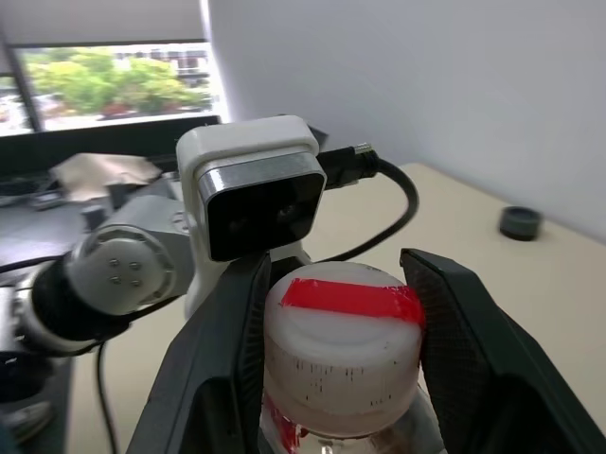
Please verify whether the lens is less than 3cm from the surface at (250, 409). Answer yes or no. No
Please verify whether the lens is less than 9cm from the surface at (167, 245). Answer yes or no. No
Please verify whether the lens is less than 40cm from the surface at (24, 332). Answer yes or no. Yes
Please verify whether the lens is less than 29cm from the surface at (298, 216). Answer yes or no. Yes
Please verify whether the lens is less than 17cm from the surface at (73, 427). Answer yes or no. No
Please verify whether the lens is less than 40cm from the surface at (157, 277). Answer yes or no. Yes
